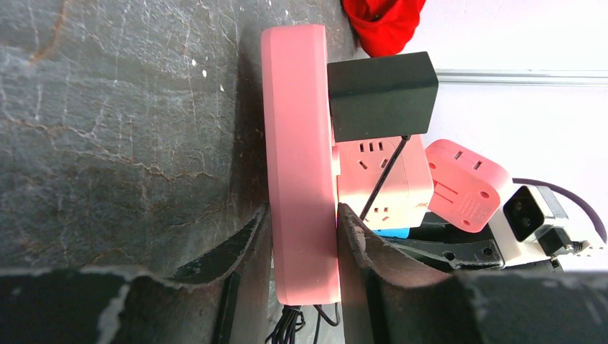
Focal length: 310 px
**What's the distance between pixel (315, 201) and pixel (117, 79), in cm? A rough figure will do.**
8

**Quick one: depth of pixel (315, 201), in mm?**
134

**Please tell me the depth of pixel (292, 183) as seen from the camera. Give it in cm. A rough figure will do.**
13

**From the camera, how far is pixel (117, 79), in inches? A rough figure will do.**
4

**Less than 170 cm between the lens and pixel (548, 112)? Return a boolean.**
True

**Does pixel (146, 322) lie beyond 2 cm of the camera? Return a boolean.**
True

